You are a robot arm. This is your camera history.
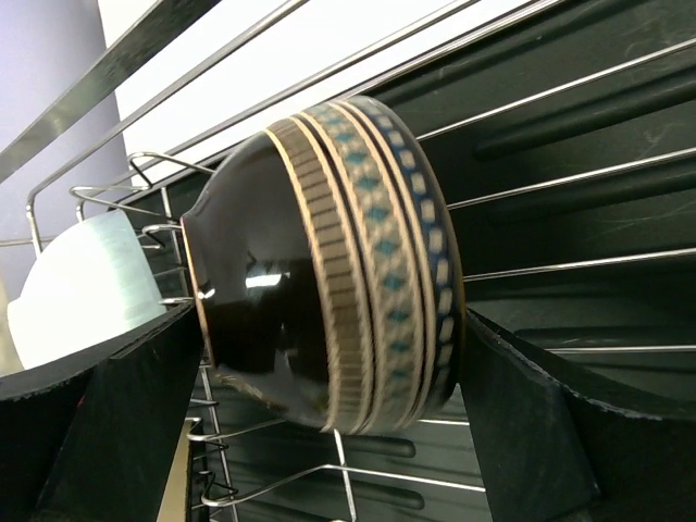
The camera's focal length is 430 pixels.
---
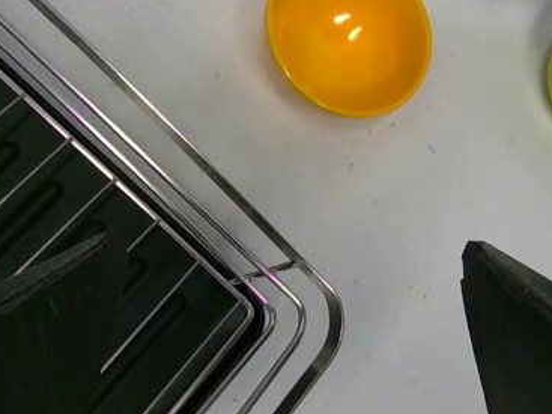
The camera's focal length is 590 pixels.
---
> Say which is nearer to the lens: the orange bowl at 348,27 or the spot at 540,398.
spot at 540,398
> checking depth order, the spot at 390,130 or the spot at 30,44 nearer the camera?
spot at 30,44
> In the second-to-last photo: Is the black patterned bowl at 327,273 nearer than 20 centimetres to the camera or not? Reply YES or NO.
YES
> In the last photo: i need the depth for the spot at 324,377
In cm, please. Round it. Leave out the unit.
39
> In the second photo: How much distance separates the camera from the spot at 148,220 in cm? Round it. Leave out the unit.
33
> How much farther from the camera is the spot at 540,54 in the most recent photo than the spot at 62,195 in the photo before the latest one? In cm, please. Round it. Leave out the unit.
8
